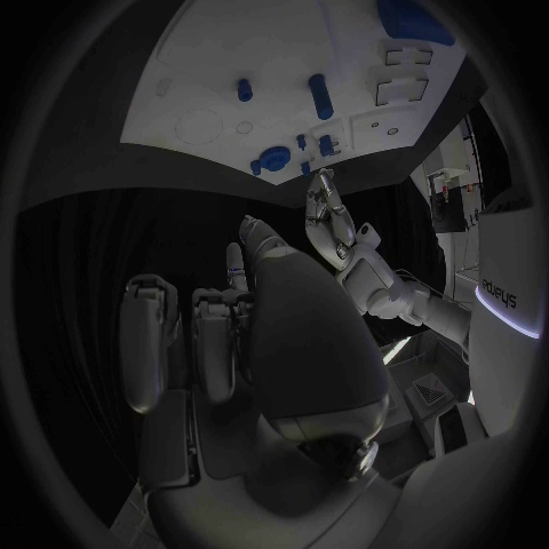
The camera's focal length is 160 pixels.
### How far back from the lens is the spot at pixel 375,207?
~1.052m.

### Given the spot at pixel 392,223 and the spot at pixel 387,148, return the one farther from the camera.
The spot at pixel 392,223.

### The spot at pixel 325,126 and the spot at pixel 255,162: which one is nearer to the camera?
The spot at pixel 325,126.

